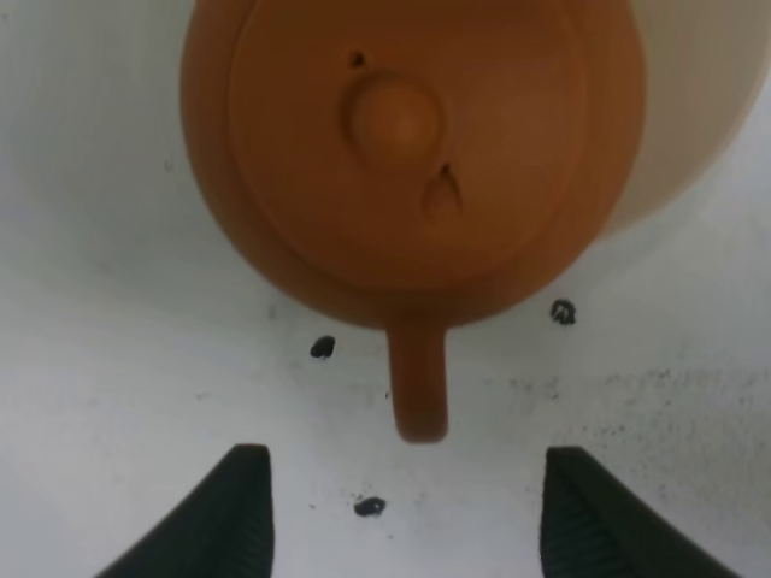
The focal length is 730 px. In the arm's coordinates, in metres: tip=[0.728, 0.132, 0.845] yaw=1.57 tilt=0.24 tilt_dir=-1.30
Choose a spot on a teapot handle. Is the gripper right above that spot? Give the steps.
Teapot handle: pixel (418, 385)
Where the gripper would land: (433, 400)
Offset right in the picture ≈ -0.003 m
Offset up in the picture ≈ 0.003 m
Picture right, in the arm's axes = (cos(yaw), sin(yaw)) = (cos(1.57), sin(1.57)) = (0.001, 1.000)
Picture up, in the arm's axes = (-sin(yaw), cos(yaw)) = (-1.000, 0.001)
Move = offset right × picture right + offset up × picture up = -0.003 × (0.001, 1.000) + 0.003 × (-1.000, 0.001) = (-0.003, -0.003) m
Target = tip + move = (0.728, 0.132) + (-0.003, -0.003) = (0.725, 0.129) m
Length of the move = √((-0.003)² + (-0.003)²) = 0.004 m
Lined up (within 0.02 m)? 0.004 < 0.02, so yes
